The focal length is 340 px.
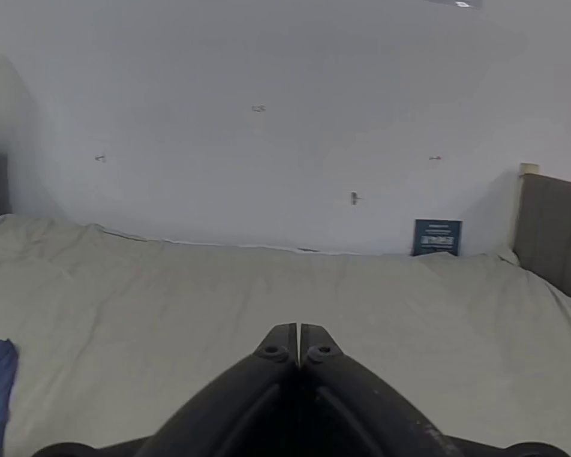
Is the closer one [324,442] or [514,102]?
[324,442]

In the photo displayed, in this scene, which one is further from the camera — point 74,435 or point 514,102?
point 514,102

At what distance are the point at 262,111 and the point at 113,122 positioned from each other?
0.594 meters

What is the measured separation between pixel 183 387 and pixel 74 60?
4.357 feet

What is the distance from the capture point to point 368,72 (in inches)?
40.27

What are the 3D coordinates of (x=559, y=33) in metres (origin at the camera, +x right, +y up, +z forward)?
(1.064, 0.717, 0.871)

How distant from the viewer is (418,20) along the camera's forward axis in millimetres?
949

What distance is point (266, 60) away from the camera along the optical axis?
1048 mm

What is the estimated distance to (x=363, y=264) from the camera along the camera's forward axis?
1.021 metres

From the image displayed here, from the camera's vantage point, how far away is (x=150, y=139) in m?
1.165

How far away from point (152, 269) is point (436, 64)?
1.107 m

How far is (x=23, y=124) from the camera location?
122.4 cm

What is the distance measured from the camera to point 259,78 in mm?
1067

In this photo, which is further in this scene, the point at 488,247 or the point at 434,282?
the point at 488,247

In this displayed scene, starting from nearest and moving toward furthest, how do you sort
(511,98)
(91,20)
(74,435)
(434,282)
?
1. (74,435)
2. (434,282)
3. (511,98)
4. (91,20)

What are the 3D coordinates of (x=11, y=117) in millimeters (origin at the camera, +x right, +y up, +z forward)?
(-1325, 468, 1227)

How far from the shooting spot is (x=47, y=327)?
0.548m

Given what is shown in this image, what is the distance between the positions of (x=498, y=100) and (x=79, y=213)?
1.704 metres

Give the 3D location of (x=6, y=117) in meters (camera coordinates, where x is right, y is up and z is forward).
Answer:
(-1.361, 0.475, 1.228)

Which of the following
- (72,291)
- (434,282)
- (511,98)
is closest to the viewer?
(72,291)

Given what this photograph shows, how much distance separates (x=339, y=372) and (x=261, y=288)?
0.764 meters

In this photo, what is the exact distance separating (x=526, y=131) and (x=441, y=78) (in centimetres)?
38.9

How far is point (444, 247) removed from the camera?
45.05 inches
